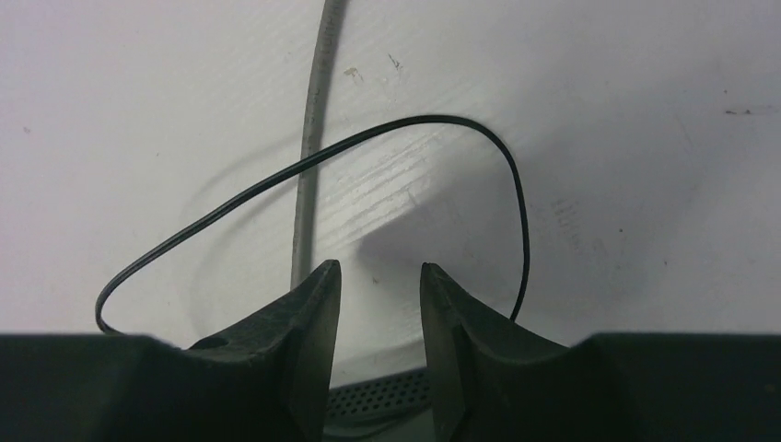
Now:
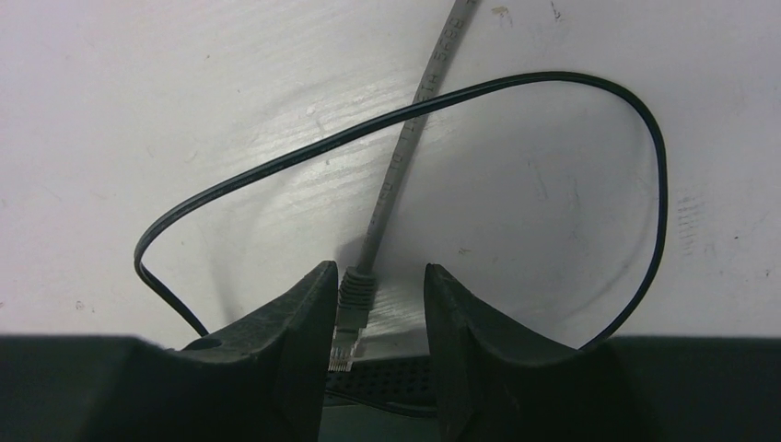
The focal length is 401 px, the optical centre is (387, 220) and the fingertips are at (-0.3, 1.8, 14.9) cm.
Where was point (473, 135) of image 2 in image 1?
[358, 178]
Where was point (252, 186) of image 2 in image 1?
[205, 247]
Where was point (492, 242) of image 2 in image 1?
[397, 269]
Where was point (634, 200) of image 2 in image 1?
[509, 213]
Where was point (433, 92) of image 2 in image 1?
[314, 149]
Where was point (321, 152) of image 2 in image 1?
[247, 199]
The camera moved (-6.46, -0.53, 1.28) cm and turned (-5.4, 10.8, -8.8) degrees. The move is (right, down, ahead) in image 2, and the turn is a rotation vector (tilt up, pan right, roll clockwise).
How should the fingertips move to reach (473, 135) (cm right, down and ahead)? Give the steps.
In image 1: (358, 178)
Lens distortion: small
Corrected for the turn = (358, 178) rotated by (5.4, -10.8, 8.8) degrees = (289, 127)
Shift in x = 289 - 473 = -184 px
Pixels from centre = 289 - 387 = -98 px
Depth = (focal length · move right - pixels from centre · move ahead) / shift = (401 · (-6.46) - (-98) · 1.28) / (-184) = (-2590.46 - (-125.44)) / (-184) = -2465.02 / (-184) = 13.4 cm
Right of the camera = (x - centre x) · depth / focal length = (473 - 387) · 13.4 / 401 = 2.9 cm
Down from the camera = (y - centre y) · depth / focal length = (135 - 220) · 13.4 / 401 = -2.8 cm
Offset = (right, down, depth) - fingertips = (2.9, -2.8, 13.4) - (-0.3, 1.8, 14.9) = (3.2, -4.6, -1.5) cm
Is that point where the fingertips would close? no
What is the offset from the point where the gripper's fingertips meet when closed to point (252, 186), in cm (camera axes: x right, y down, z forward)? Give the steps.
In image 1: (205, 247)
Lens distortion: small
Corrected for the turn = (205, 247) rotated by (5.4, -10.8, 8.8) degrees = (105, 172)
Shift in x = 105 - 252 = -147 px
Pixels from centre = 105 - 387 = -282 px
Depth = (focal length · move right - pixels from centre · move ahead) / shift = (401 · (-6.46) - (-282) · 1.28) / (-147) = (-2590.46 - (-360.96)) / (-147) = -2229.5 / (-147) = 15.2 cm
Right of the camera = (x - centre x) · depth / focal length = (252 - 387) · 15.2 / 401 = -5.1 cm
Down from the camera = (y - centre y) · depth / focal length = (186 - 220) · 15.2 / 401 = -1.3 cm
Offset = (right, down, depth) - fingertips = (-5.1, -1.3, 15.2) - (-0.3, 1.8, 14.9) = (-4.8, -3.1, 0.3) cm
Is that point where the fingertips would close? no
